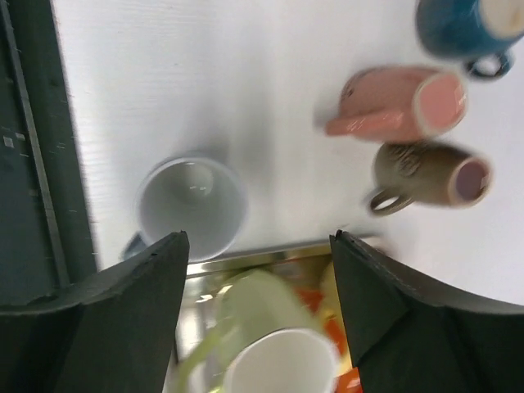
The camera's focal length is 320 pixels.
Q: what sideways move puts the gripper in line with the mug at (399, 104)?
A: right: 3.9 inches
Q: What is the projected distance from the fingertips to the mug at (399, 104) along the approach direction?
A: 4.7 inches
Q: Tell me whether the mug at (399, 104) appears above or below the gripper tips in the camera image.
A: above
